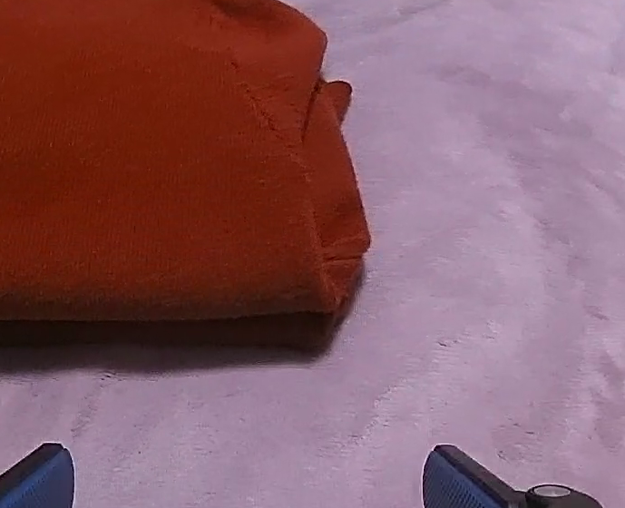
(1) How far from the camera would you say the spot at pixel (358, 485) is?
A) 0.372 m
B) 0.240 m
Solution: B
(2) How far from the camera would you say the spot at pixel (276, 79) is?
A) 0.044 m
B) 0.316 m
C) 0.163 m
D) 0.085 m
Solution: B
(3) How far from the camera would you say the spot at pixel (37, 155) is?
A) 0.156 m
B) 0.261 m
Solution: B
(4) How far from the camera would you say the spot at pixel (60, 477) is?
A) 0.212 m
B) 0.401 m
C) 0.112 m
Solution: C
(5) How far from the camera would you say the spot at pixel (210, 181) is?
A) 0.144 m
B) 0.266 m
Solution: B
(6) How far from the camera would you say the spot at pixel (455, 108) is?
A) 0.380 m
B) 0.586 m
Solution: A
